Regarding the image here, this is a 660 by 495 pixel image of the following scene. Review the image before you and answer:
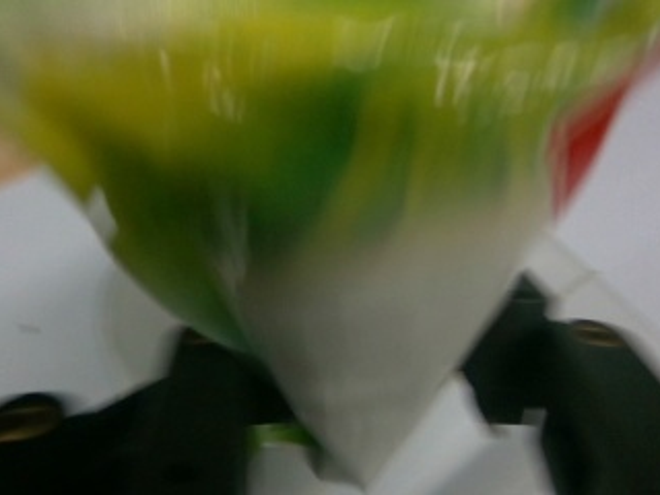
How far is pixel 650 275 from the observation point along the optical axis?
0.726ft

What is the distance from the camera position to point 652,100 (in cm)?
29.7

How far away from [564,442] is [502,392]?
0.022 meters

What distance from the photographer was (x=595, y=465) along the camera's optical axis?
51 mm

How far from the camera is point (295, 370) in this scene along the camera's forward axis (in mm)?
69

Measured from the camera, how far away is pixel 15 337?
0.187m

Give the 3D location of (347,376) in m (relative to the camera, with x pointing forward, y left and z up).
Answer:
(0.071, -0.003, -0.021)

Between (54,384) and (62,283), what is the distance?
47 millimetres

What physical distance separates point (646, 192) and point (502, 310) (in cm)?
23.0

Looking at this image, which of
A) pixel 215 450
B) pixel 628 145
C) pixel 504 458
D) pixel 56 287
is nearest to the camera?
pixel 215 450

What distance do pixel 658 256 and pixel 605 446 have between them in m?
0.225

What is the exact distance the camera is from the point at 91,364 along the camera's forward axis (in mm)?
184

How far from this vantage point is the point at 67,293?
0.654 feet

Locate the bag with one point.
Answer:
(331, 207)

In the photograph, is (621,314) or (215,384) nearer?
(215,384)

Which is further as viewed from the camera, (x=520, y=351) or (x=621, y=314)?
(x=621, y=314)

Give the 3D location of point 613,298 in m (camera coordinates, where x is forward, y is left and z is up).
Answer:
(0.213, -0.137, -0.024)

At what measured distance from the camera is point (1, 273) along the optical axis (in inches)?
7.97
